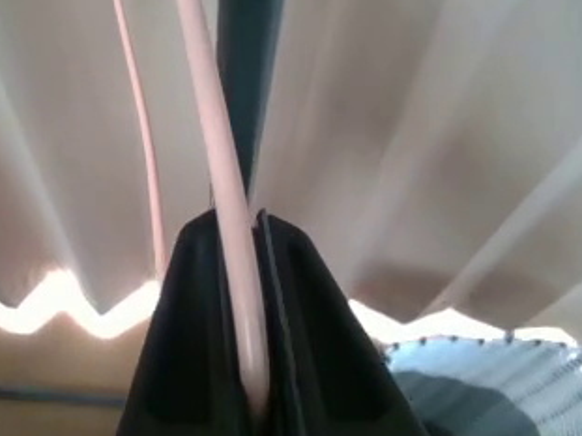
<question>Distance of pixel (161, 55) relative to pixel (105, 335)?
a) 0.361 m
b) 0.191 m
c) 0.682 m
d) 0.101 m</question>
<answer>c)</answer>
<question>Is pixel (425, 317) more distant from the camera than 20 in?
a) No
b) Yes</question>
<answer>b)</answer>
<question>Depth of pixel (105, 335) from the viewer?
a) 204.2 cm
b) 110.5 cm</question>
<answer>b)</answer>
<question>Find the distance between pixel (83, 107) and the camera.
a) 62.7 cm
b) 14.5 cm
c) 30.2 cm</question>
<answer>a)</answer>
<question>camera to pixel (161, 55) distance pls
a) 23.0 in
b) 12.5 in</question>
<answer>a)</answer>
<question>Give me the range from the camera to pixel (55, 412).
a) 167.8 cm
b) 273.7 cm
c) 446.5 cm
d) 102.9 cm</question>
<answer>d)</answer>
